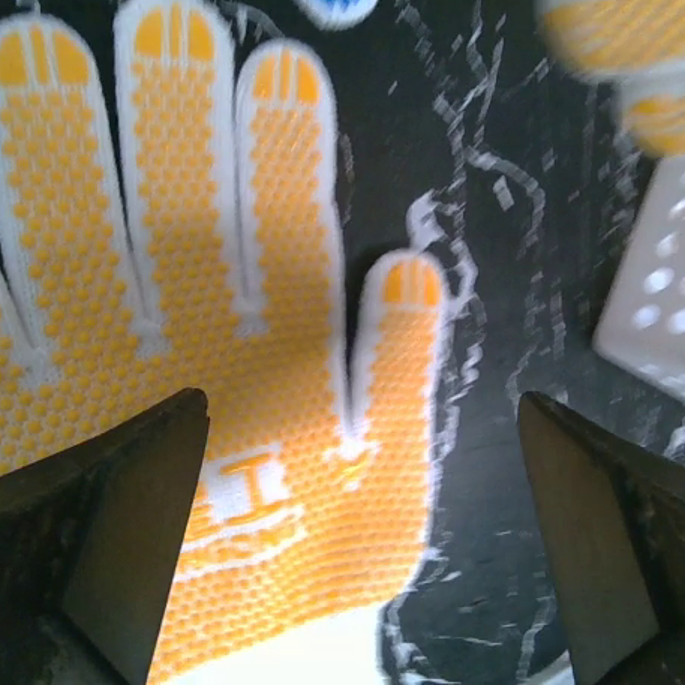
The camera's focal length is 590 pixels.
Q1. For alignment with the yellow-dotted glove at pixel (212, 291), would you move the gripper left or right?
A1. left

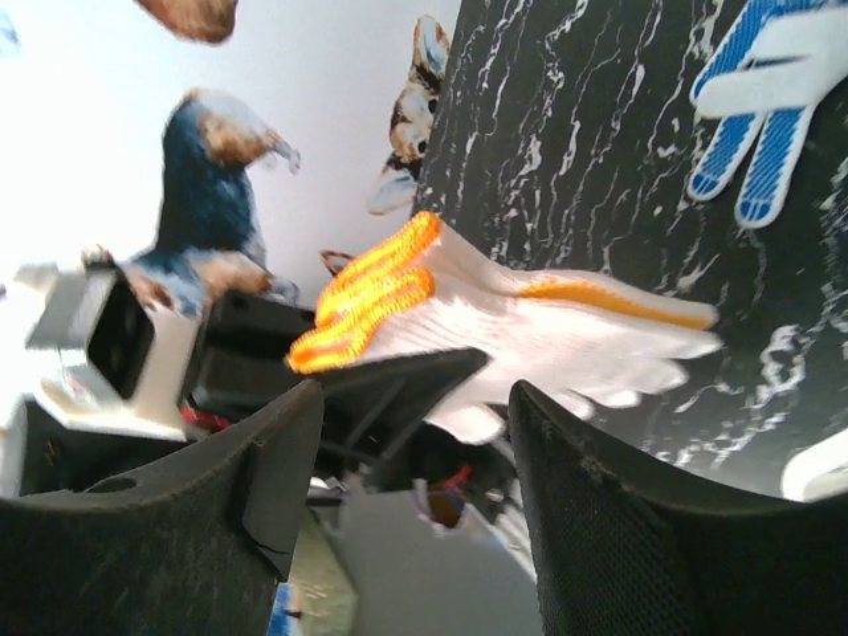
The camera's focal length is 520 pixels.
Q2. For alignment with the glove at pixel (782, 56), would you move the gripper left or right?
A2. right

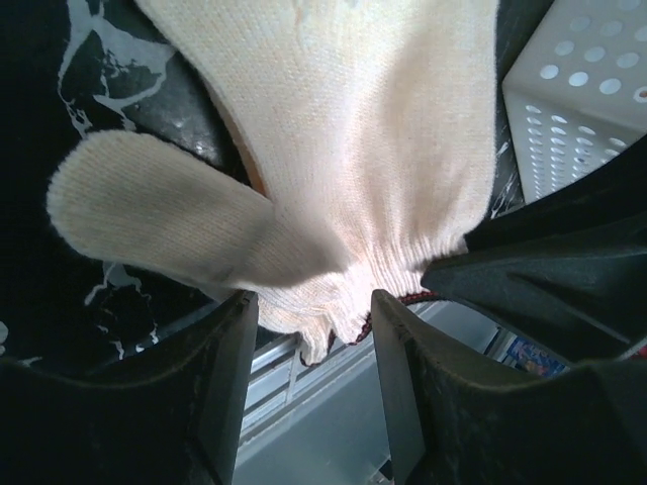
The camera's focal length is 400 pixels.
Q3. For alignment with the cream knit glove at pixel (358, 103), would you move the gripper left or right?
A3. right

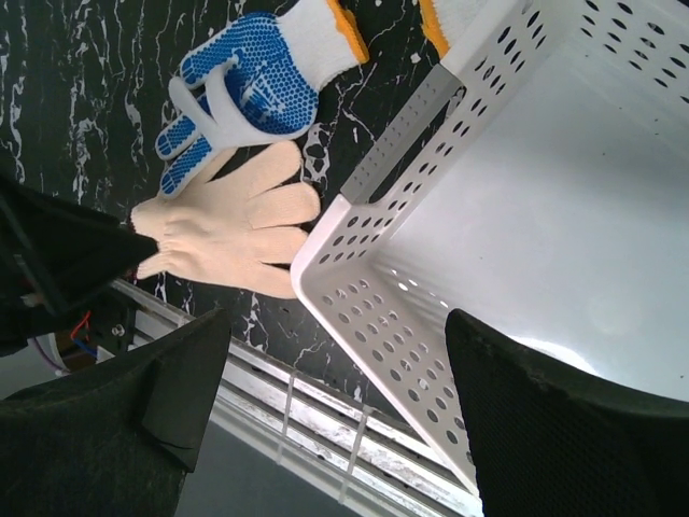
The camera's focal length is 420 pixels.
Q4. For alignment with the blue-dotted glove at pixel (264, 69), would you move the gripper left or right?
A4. left

